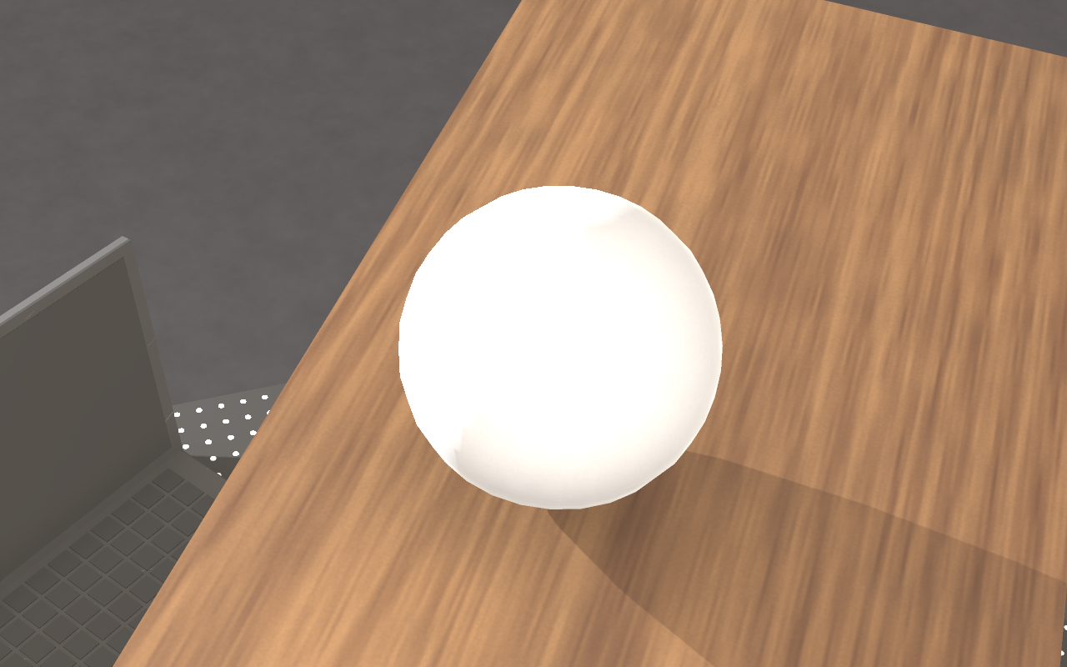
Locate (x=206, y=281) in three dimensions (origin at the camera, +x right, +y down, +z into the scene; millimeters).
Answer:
(-517, -82, 2528)

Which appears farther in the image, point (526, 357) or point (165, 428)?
point (165, 428)

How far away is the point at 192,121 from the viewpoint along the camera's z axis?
9.254 ft

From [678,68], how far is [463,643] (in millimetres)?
212

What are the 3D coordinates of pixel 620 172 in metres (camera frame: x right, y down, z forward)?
(0.023, -0.043, 0.429)

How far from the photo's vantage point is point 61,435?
3.427 ft

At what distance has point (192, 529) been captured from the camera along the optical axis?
109.8 centimetres

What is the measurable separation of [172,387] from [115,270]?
1356 mm

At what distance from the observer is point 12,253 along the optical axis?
253.7 centimetres

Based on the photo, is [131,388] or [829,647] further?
[131,388]

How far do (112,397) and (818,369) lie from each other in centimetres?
77.6

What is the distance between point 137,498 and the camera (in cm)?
111.3

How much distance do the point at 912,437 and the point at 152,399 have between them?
2.683ft

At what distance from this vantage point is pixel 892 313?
39.7 centimetres

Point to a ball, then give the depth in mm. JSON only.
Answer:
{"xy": [560, 348], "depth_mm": 297}

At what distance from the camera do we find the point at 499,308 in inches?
11.83

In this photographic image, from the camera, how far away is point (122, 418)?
108.7 centimetres

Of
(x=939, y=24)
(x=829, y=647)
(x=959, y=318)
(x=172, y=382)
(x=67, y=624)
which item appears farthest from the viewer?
(x=939, y=24)
